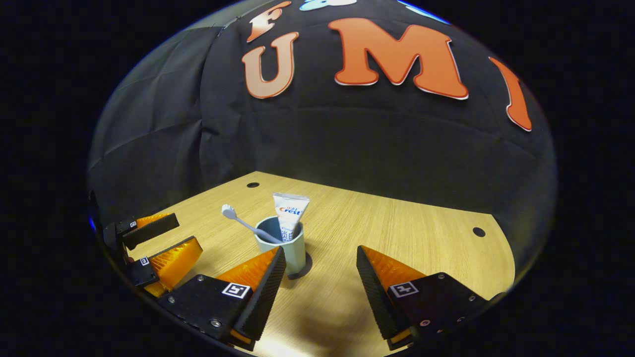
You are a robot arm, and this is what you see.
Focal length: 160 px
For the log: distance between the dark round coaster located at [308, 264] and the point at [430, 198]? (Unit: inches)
Just about 15.2 inches.
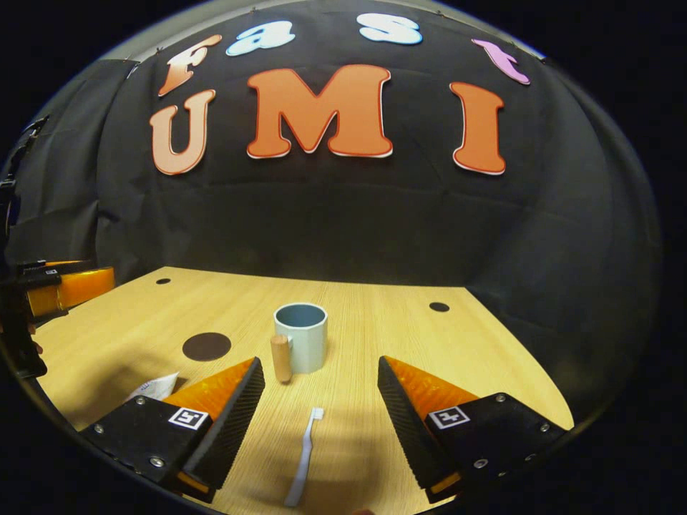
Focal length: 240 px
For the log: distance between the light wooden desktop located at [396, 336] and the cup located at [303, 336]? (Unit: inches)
Just about 7.3 inches.
